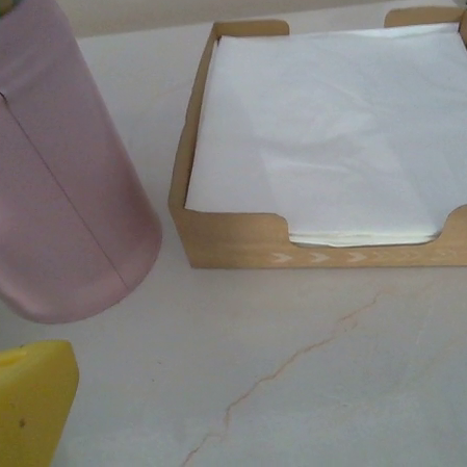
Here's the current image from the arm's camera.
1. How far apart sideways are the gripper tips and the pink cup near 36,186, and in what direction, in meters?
Left 0.099 meters
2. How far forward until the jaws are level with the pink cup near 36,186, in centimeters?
Approx. 8.4 centimeters
